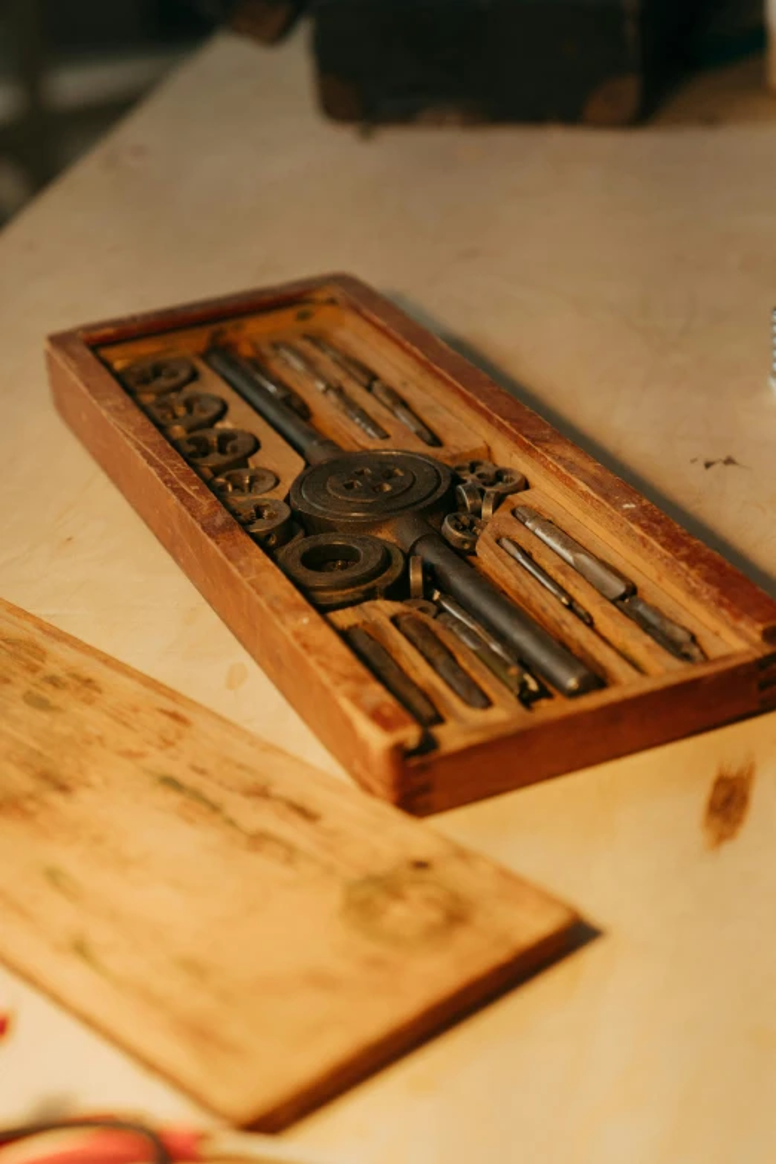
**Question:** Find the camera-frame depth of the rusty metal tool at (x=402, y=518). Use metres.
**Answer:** 0.778 m.

